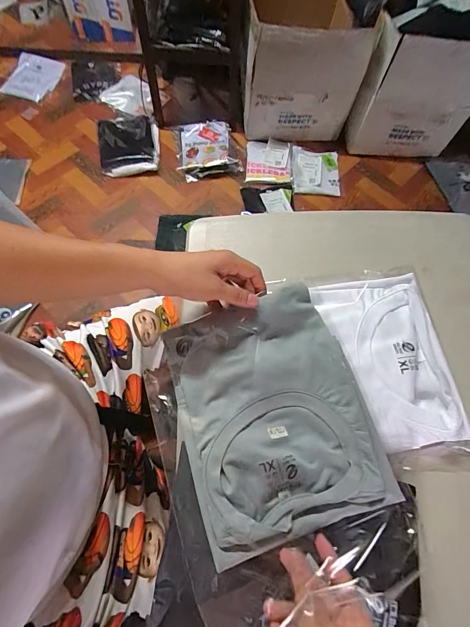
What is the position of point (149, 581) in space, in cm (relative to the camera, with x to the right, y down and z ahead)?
(-11.2, 35.1, 42.8)

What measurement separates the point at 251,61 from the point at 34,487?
136.8 centimetres

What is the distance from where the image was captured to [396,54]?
1.064 m

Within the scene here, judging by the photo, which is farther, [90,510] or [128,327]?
[128,327]

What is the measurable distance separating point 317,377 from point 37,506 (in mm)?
302

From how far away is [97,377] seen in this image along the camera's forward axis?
49.2 centimetres

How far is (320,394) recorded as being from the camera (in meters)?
0.365

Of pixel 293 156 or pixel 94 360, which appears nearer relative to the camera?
pixel 94 360

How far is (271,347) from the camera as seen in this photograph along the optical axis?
1.248ft

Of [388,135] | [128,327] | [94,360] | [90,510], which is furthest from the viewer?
[388,135]

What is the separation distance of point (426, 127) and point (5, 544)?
171.7 cm

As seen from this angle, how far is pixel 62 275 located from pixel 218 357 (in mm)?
186

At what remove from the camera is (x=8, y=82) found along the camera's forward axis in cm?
173.1

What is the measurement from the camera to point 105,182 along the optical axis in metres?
1.469

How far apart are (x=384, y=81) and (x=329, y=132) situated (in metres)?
0.313

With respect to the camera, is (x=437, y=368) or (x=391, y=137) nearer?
(x=437, y=368)

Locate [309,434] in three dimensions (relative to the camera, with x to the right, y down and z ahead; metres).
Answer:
(0.081, 0.132, 0.355)

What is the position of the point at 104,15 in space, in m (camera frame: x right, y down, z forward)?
(-0.696, -1.584, 1.739)

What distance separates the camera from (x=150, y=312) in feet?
1.900

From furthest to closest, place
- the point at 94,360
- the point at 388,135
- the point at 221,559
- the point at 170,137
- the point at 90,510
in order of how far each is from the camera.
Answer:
1. the point at 170,137
2. the point at 388,135
3. the point at 94,360
4. the point at 90,510
5. the point at 221,559

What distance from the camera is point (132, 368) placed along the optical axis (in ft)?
1.766

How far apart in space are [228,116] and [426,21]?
95.7cm

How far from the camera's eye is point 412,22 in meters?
1.194
